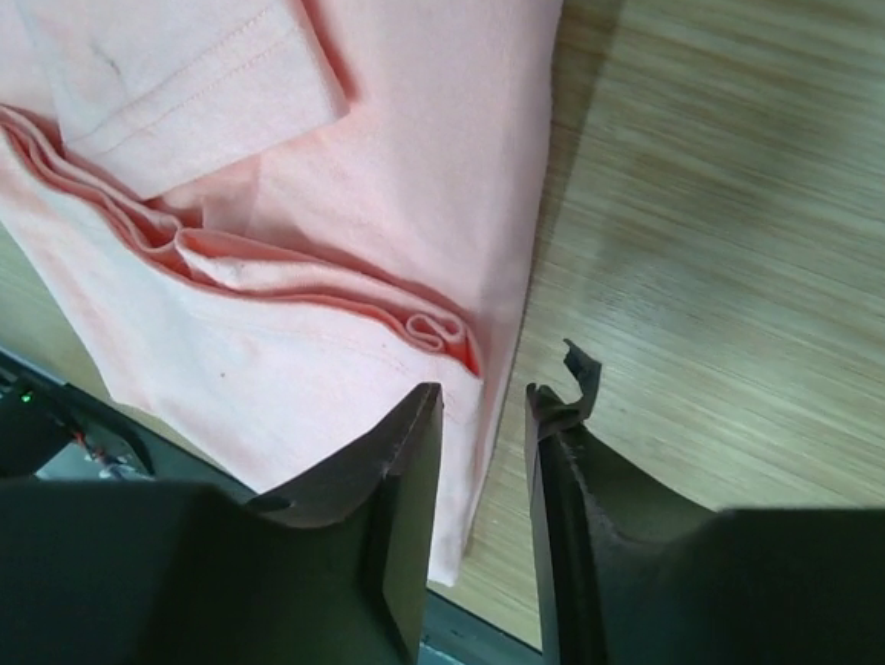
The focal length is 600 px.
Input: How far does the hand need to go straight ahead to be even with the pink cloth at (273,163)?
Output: ~5.1 cm
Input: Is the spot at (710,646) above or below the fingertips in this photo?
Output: below
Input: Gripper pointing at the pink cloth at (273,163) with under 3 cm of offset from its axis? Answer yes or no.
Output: no
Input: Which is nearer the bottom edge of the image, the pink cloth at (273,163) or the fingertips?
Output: the fingertips
